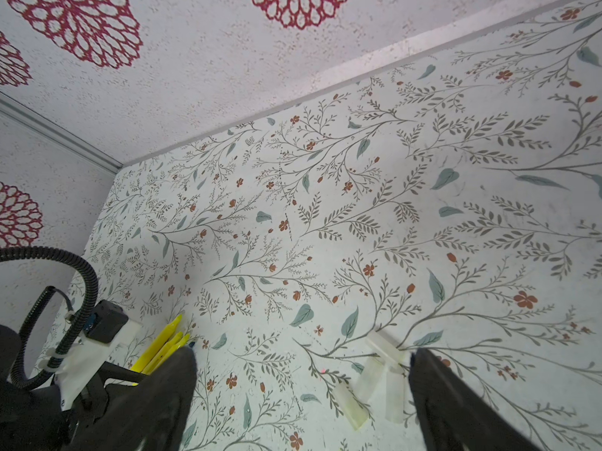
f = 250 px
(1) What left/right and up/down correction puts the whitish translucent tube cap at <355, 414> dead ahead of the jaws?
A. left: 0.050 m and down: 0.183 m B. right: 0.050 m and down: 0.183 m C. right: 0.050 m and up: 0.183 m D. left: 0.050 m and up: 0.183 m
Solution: B
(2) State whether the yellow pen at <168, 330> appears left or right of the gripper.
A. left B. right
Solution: A
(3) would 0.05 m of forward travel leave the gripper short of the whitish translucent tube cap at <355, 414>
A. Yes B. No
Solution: A
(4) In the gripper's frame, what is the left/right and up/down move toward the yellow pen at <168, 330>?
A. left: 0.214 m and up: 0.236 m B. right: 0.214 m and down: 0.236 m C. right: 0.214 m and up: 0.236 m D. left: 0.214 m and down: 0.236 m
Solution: D
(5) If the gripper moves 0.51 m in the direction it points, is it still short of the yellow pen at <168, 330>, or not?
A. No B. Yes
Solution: A
